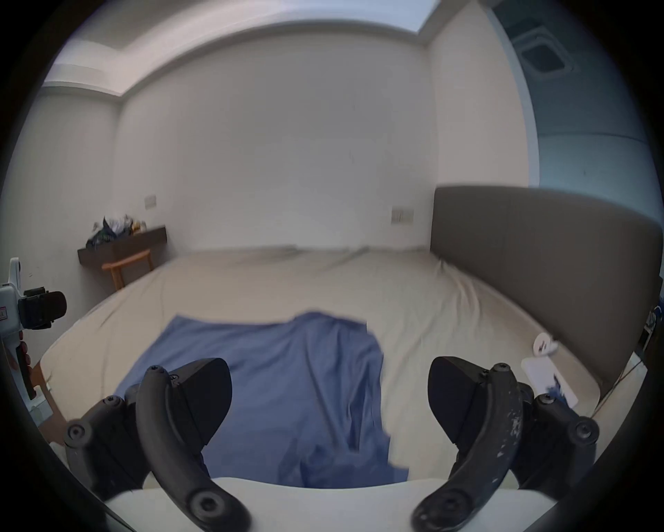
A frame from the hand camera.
Distance from camera to point x=397, y=162: does it exceed 0.7 m? (yes/no)

yes

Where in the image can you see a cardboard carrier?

no cardboard carrier in view

